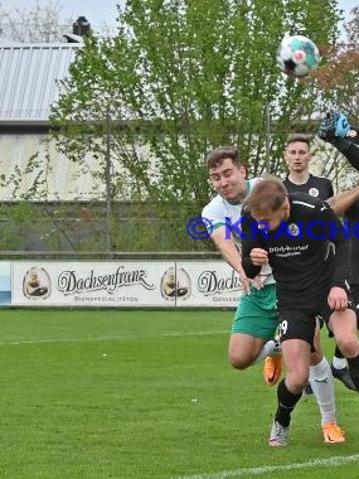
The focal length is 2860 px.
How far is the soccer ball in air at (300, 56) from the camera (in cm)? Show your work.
Edge pixels: (276, 56), (319, 56)
Real span ≈ 26.8 cm
Span in the image = 319 - 276 = 43 px
Depth = focal length · real span / span in the image = 2860 · 26.8 / 43 = 1782.5 cm
